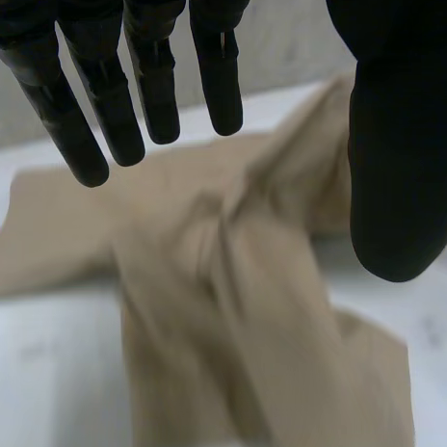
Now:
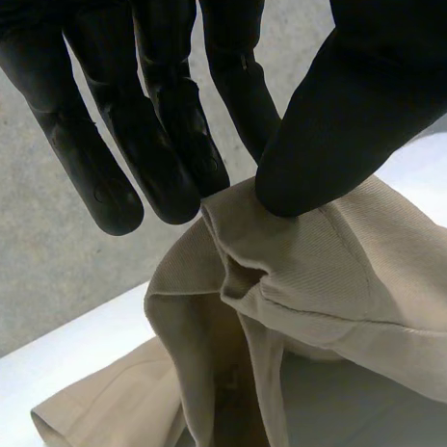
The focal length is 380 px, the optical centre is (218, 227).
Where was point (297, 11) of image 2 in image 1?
out of view
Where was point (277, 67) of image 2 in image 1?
out of view
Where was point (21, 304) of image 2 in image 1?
[4, 107]
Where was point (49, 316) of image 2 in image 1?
[30, 127]
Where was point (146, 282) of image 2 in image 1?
hidden
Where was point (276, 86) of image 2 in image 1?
out of view
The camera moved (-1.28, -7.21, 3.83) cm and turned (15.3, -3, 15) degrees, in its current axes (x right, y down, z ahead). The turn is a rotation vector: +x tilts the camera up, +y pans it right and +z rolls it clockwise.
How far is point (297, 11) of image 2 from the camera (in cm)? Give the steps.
In image 1: out of view, so can't triangulate
Estimated depth: about 79.6 cm
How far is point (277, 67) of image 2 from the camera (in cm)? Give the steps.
In image 1: out of view, so can't triangulate
Estimated depth: about 80.2 cm
